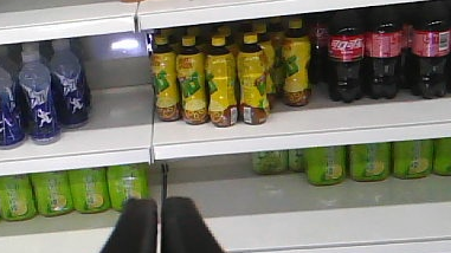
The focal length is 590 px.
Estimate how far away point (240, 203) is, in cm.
148.1
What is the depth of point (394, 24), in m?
1.299
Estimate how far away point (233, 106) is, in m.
1.307
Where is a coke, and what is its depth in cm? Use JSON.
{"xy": [345, 25], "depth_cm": 131.3}
